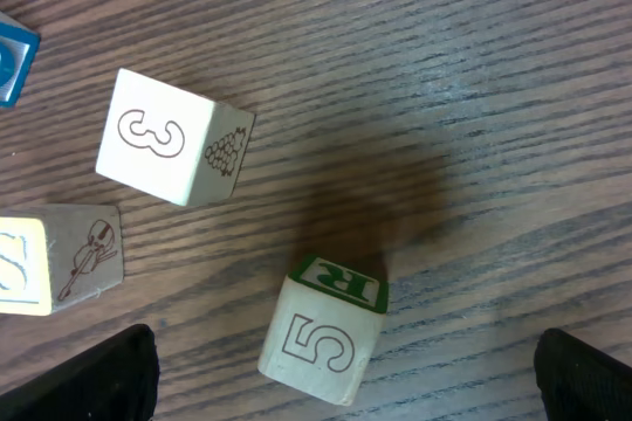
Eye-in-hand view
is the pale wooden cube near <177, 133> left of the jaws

yes

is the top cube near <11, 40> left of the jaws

yes

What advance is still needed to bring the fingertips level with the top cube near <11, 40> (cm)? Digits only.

6.7

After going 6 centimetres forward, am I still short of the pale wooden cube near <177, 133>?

no

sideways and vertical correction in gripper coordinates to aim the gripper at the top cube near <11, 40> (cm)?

left by 11.7 and up by 7.0

